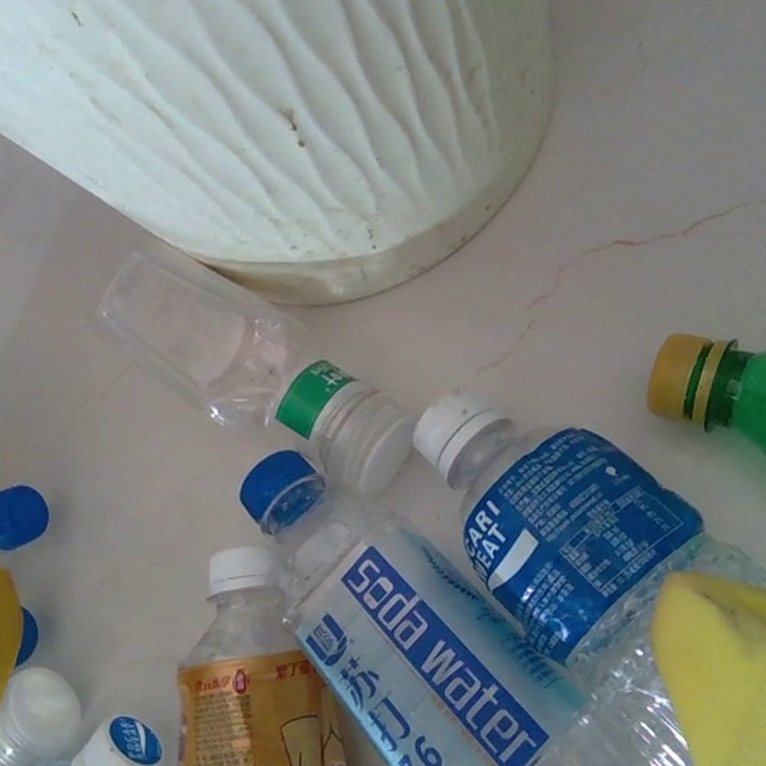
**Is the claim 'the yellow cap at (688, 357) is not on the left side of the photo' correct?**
yes

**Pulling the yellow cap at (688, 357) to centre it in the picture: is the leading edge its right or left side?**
left

